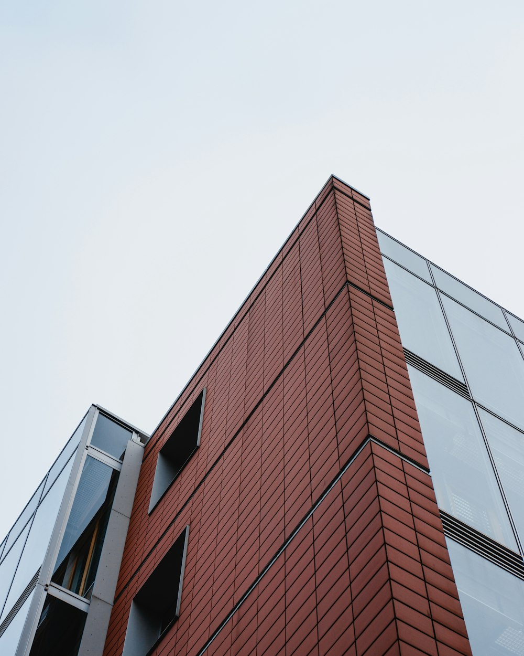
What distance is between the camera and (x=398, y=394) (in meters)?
8.83

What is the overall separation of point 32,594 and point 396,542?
7.77m

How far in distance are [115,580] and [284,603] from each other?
6.54 m

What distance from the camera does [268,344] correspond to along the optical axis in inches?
486

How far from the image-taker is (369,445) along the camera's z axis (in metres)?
7.66

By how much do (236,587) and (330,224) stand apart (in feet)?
19.0

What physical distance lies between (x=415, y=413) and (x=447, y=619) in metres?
2.80

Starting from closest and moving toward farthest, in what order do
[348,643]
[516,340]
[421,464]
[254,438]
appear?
[348,643] < [421,464] < [254,438] < [516,340]

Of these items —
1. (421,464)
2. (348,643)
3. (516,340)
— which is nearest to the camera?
(348,643)

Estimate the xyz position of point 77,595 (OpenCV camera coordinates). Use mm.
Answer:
(-2963, 4294, 12664)

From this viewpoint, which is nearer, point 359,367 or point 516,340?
point 359,367

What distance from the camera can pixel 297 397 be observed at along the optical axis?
1009 cm

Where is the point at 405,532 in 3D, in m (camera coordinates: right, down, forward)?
(1.25, 1.79, 6.88)

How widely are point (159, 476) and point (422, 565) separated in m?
8.81

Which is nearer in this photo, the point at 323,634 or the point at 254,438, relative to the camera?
the point at 323,634

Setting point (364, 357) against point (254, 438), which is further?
point (254, 438)

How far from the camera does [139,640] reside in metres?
11.8

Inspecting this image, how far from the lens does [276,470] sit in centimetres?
964

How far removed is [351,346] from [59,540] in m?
6.83

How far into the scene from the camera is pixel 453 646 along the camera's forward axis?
6.11 m

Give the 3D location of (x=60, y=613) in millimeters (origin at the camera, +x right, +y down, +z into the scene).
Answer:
(-3147, 4456, 12297)

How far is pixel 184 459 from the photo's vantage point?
51.0ft

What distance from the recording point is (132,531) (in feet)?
47.1
